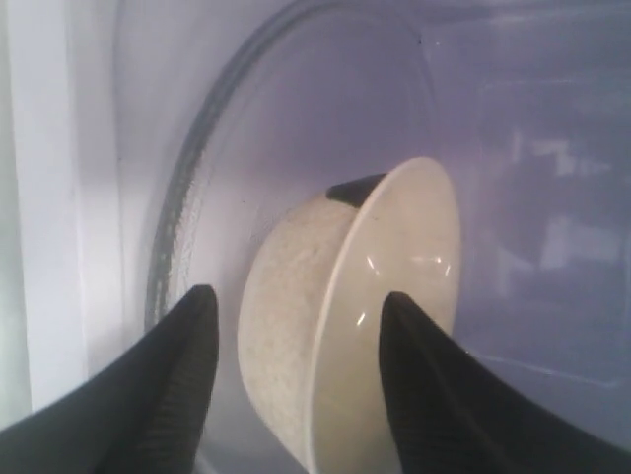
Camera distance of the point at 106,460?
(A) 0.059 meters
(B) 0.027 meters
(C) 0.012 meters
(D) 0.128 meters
A

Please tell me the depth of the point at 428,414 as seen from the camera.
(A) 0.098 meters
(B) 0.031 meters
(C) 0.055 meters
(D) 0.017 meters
A

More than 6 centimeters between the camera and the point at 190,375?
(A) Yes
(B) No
A

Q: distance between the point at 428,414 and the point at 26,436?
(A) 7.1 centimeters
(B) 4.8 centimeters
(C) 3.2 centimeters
A

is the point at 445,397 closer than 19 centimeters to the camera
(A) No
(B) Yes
B

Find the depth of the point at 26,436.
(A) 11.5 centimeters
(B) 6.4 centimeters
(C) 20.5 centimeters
B

